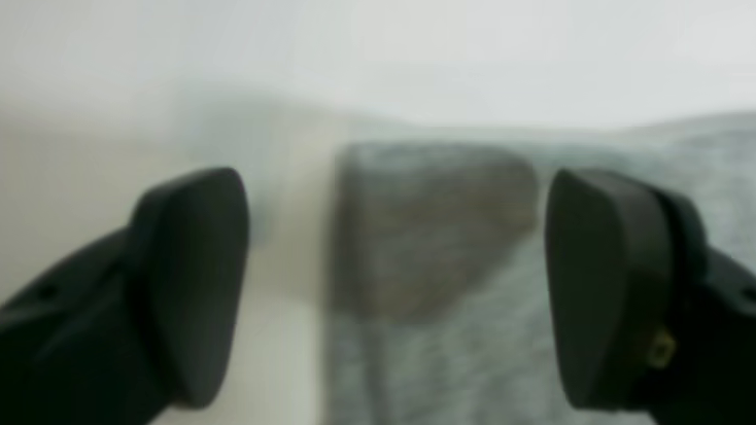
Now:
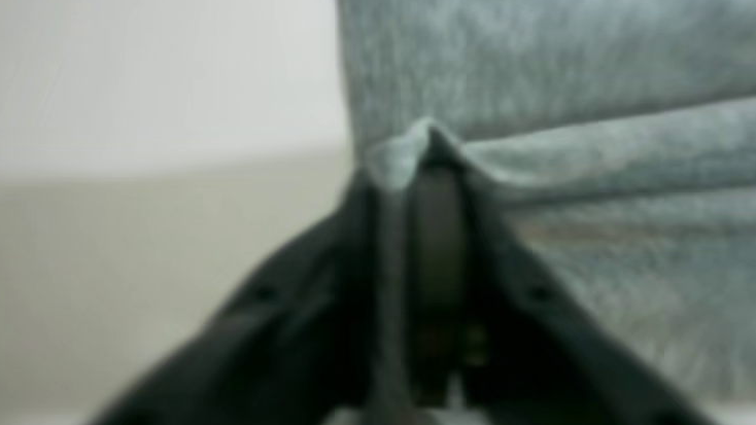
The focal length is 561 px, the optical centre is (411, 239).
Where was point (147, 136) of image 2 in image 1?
[173, 129]
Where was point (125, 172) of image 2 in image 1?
[112, 175]
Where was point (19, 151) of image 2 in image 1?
out of view
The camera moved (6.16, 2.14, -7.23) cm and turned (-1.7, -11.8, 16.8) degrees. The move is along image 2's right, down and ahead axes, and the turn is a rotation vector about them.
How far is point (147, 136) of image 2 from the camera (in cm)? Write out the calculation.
Match in image 1: (173, 129)
Lens distortion: small
With the camera's turn undone = (173, 129) rotated by (1.7, 11.8, -16.8) degrees = (276, 173)
Disparity in x = 276 − 147 = 129 px
Pixels from centre = 276 − 411 = -135 px
Depth = (focal length × move right − pixels from centre × move ahead) / disparity = (561 × 6.16 − (-135) × (-7.23)) / 129 = (3455.76 − 976.05) / 129 = 2479.71 / 129 = 19.2 cm
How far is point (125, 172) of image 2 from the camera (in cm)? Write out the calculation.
Match in image 1: (112, 175)
Lens distortion: small
With the camera's turn undone = (112, 175) rotated by (1.7, 11.8, -16.8) degrees = (238, 230)
Disparity in x = 238 − 125 = 113 px
Pixels from centre = 238 − 411 = -173 px
Depth = (focal length × move right − pixels from centre × move ahead) / disparity = (561 × 6.16 − (-173) × (-7.23)) / 113 = (3455.76 − 1250.79) / 113 = 2204.97 / 113 = 19.5 cm
